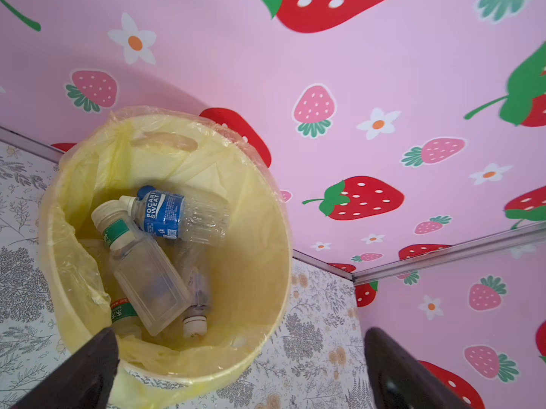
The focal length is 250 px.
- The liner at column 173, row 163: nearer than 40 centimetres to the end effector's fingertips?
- Yes
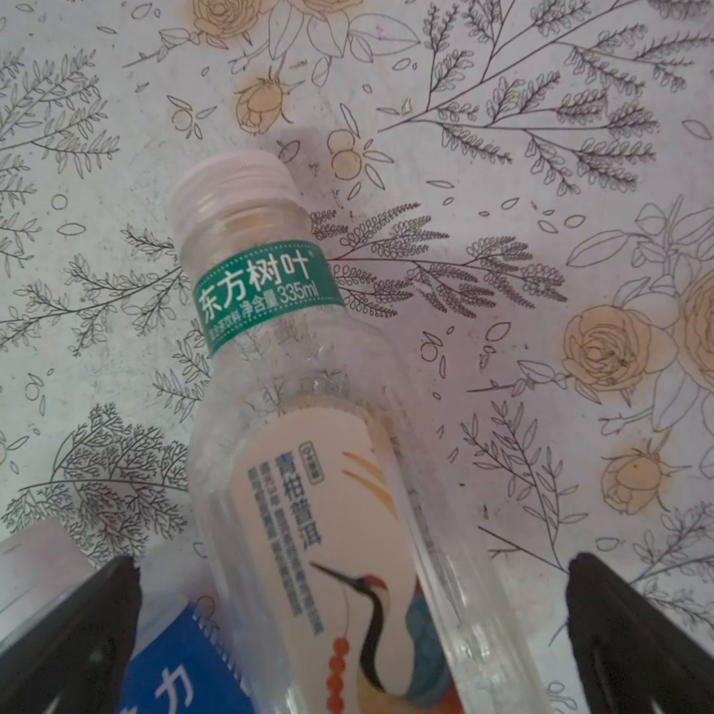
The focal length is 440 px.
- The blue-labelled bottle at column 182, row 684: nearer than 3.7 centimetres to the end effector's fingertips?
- No
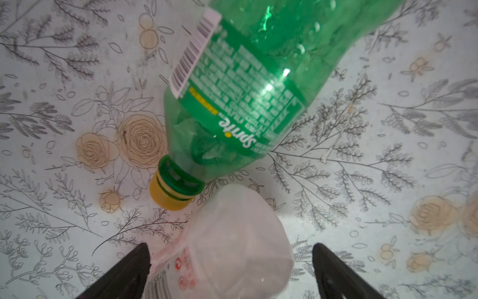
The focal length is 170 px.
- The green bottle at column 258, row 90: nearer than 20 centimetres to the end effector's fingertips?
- Yes
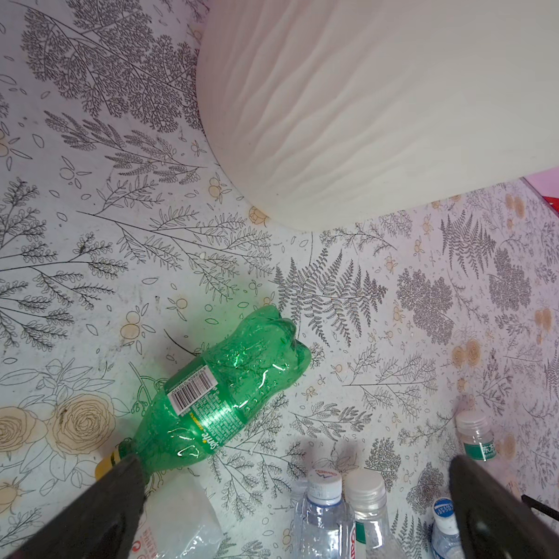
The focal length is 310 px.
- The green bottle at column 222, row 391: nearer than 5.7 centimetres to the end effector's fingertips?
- No
